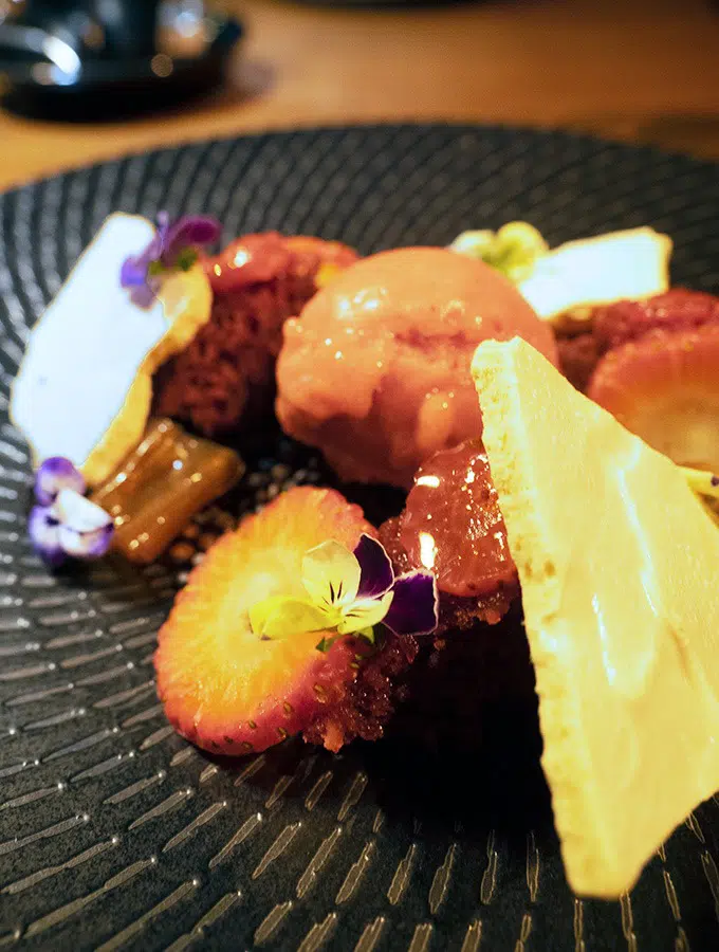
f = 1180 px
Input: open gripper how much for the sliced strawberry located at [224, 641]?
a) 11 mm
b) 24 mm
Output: b
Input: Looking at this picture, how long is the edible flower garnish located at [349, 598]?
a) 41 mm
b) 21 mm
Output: b
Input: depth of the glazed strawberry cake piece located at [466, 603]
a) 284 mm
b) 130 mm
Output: b
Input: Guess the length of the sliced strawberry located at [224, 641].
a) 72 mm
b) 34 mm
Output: b
